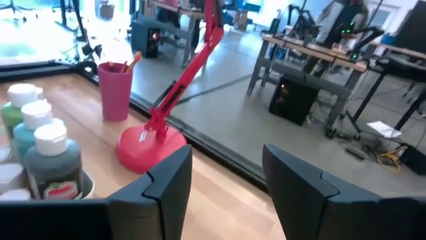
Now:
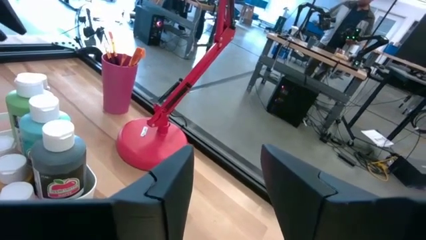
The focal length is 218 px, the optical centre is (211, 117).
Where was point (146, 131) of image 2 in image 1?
[144, 136]
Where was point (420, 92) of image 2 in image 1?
[422, 79]
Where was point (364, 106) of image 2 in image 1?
[367, 98]
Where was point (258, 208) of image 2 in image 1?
[263, 203]
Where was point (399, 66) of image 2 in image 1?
[399, 55]
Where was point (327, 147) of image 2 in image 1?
[333, 143]
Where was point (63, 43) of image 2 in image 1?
[60, 60]
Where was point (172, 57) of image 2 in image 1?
[170, 67]
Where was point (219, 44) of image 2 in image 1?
[210, 43]
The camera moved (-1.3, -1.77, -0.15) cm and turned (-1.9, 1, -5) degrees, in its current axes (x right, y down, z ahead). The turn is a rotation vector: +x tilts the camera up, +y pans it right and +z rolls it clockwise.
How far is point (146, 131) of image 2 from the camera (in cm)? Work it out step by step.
Same point in image 1: (144, 136)
Lens distortion: small
Without the rotation = (144, 136) rotated by (1.9, -1, 5) degrees = (139, 123)
Shift in y = 123 - 131 = -8 px, too small to triangulate
Depth by eye: about 46.6 cm
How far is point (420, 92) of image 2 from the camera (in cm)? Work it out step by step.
Same point in image 1: (422, 79)
Lens distortion: small
Without the rotation = (422, 79) rotated by (1.9, -1, 5) degrees = (419, 90)
Shift in y = 90 - 92 = -2 px, too small to triangulate
Depth by eye: about 225.9 cm
